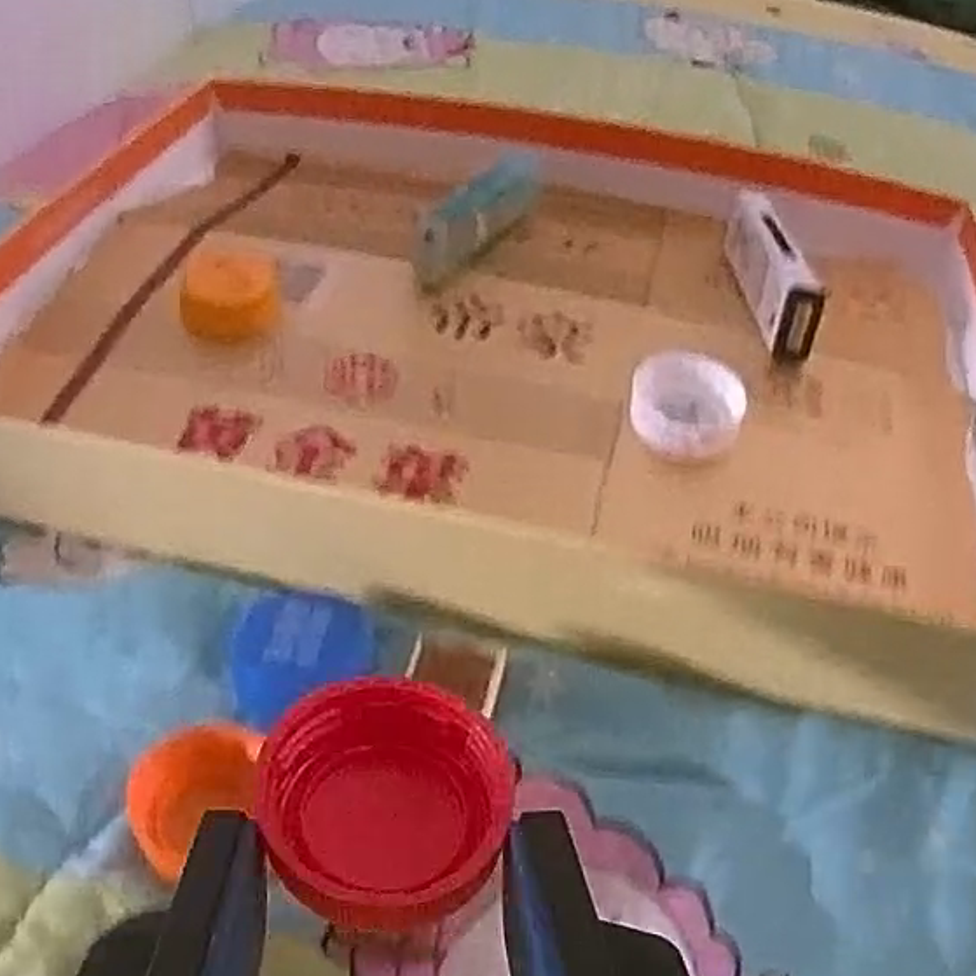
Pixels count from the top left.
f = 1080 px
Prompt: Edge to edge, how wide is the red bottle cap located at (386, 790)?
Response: around 0.029 m

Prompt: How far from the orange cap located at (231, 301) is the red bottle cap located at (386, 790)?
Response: around 0.204 m

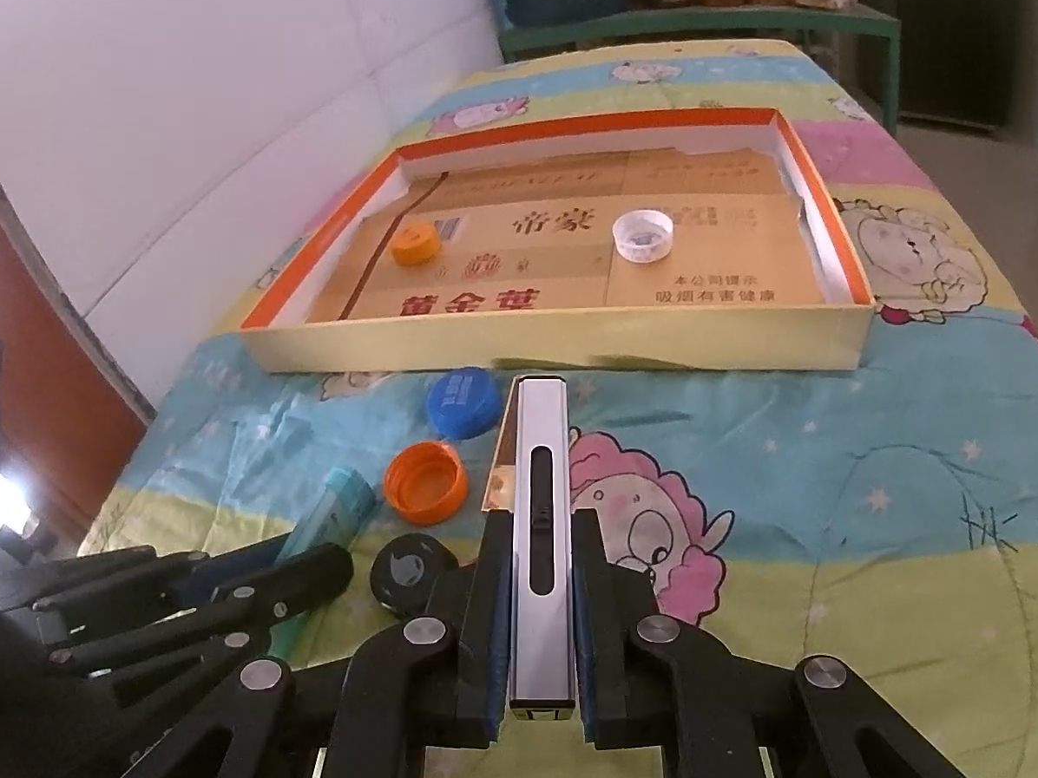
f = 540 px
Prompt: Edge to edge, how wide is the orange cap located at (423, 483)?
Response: around 0.031 m

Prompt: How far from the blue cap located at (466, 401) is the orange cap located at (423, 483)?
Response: around 0.036 m

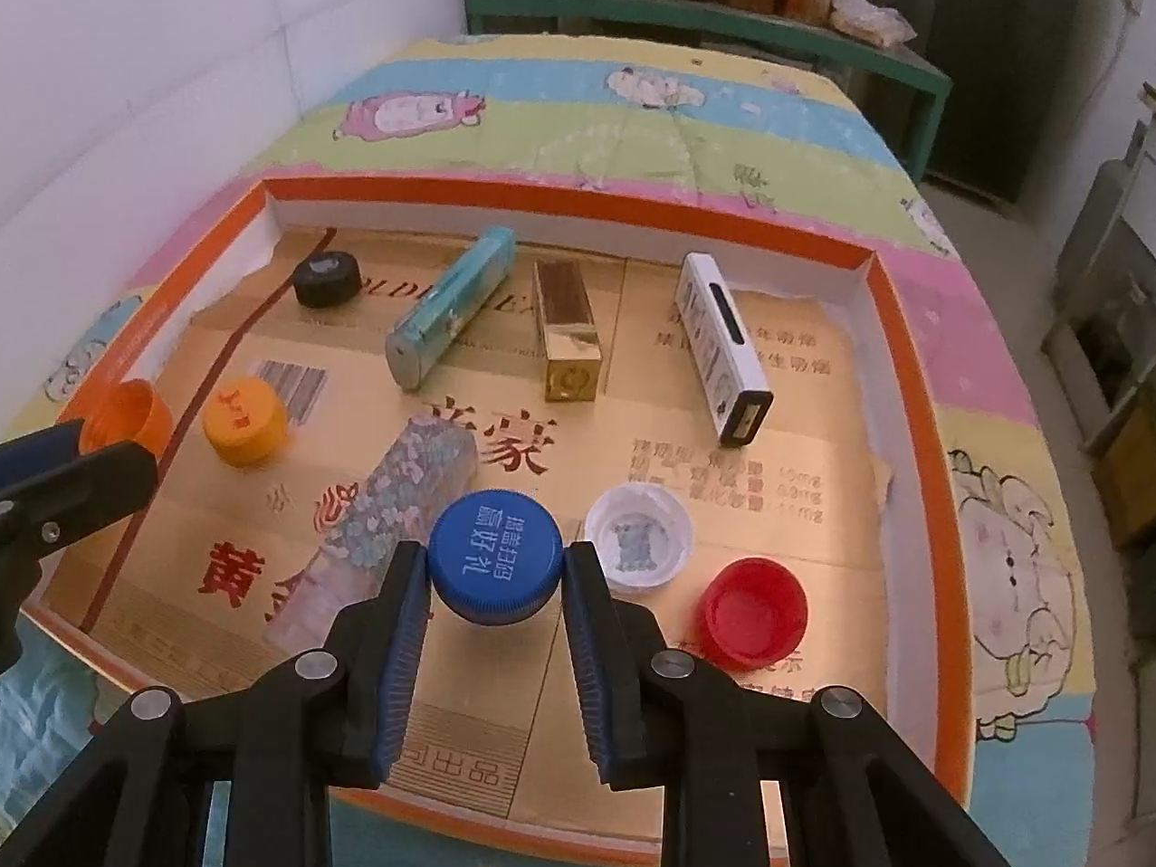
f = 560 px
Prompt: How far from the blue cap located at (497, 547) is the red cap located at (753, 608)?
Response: around 0.079 m

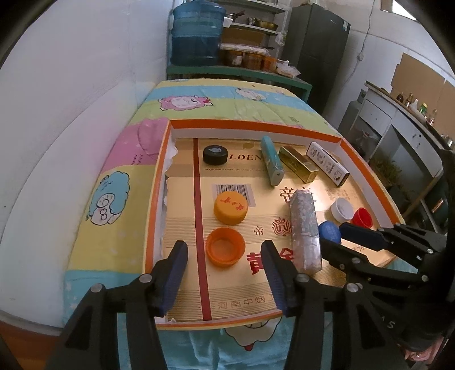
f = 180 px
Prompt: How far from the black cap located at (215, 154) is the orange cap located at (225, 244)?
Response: around 0.105 m

